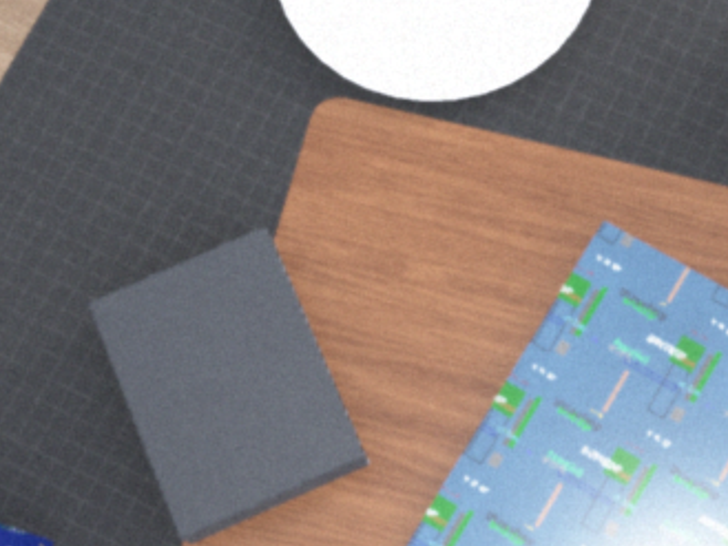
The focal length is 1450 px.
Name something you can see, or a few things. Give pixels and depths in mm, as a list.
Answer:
- book [622,460]: 782 mm

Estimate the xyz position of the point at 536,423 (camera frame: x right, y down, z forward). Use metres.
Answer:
(0.095, 0.083, 0.792)

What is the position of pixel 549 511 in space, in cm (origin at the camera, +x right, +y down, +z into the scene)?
(10.1, 13.0, 77.9)

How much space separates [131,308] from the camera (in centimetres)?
81.6

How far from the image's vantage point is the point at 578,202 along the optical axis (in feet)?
2.759

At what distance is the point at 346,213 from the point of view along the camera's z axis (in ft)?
2.799

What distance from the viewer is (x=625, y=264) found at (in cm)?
81.1

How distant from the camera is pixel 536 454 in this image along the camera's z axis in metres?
0.788

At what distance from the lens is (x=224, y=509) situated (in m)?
0.782

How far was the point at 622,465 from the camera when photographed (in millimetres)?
781

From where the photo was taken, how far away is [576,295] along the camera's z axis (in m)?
0.809
